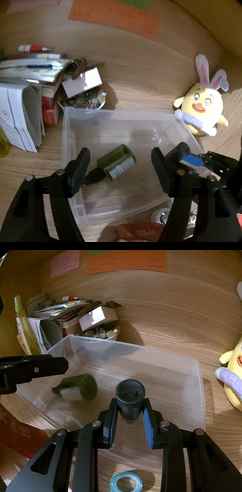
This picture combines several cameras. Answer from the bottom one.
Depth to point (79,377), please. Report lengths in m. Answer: 0.167 meters
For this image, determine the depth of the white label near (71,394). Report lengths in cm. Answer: 15.8 centimeters
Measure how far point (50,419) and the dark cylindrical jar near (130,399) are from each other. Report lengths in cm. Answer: 16.6 centimeters
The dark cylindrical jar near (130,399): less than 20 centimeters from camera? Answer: Yes
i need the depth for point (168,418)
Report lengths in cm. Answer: 16.2 centimeters
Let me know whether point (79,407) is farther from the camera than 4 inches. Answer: Yes
